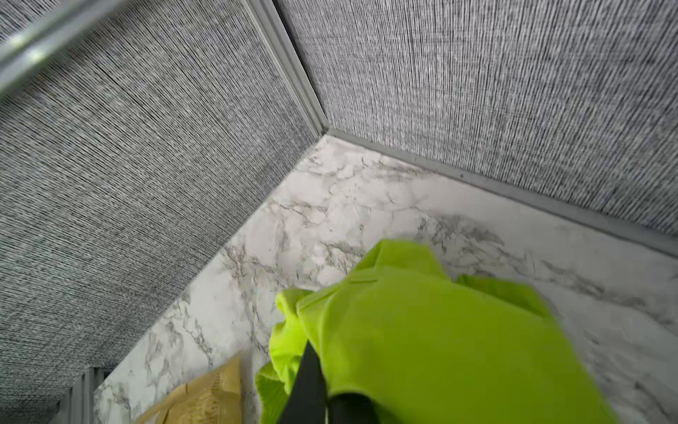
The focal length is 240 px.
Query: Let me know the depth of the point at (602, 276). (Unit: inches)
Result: 10 in
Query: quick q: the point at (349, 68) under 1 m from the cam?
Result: Yes
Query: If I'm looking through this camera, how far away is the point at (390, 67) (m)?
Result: 0.39 m
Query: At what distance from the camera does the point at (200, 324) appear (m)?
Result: 0.44 m
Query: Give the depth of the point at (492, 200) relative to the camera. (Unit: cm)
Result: 35 cm
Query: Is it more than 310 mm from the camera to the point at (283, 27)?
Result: Yes
